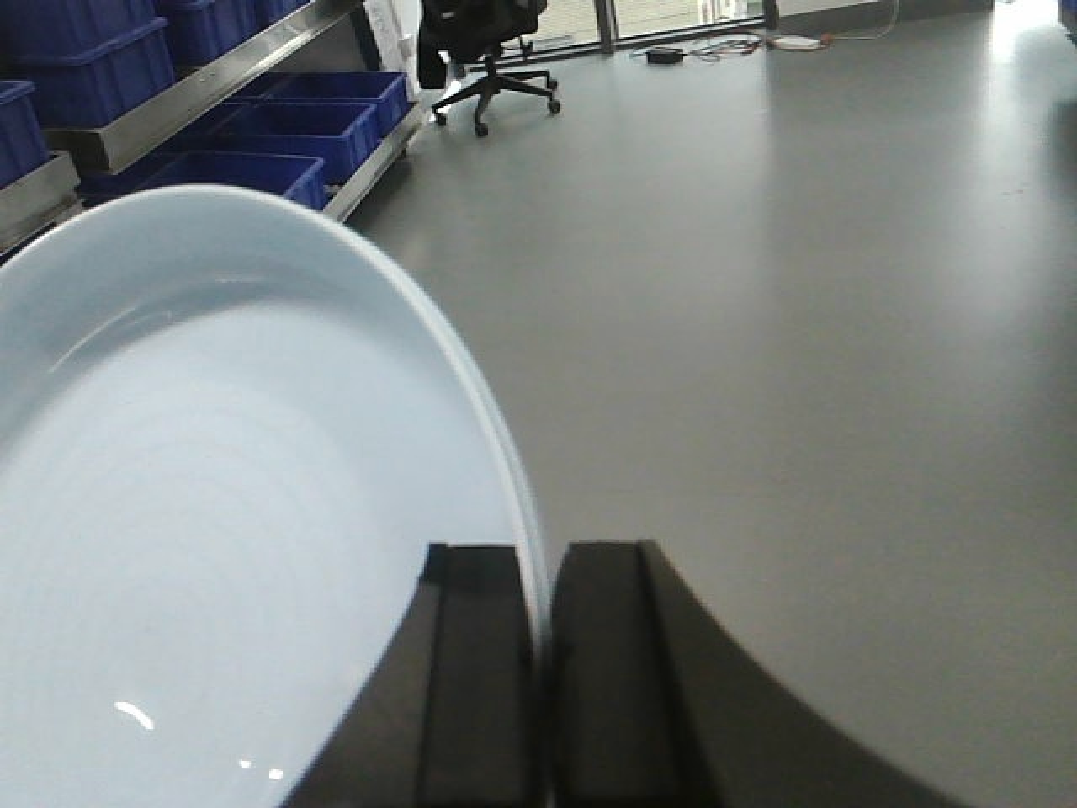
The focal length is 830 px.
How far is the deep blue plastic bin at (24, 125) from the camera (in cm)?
162.4
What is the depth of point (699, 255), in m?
2.284
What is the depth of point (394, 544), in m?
0.161
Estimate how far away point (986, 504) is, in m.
1.350
